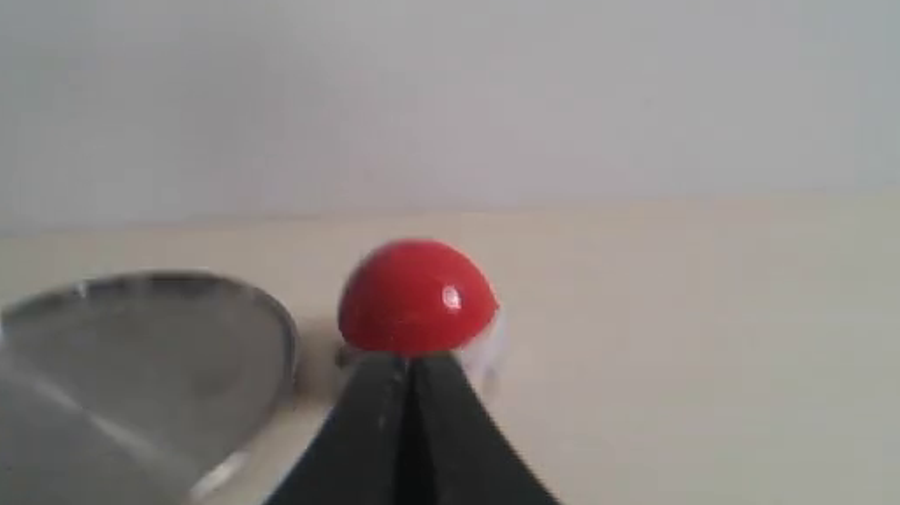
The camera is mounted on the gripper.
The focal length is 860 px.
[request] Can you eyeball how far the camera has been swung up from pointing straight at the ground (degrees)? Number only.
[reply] 62
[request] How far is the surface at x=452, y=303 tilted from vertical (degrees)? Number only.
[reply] 42
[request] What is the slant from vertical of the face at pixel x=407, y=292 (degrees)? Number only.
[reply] 52
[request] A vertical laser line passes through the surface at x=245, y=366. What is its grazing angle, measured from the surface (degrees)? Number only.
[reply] 74
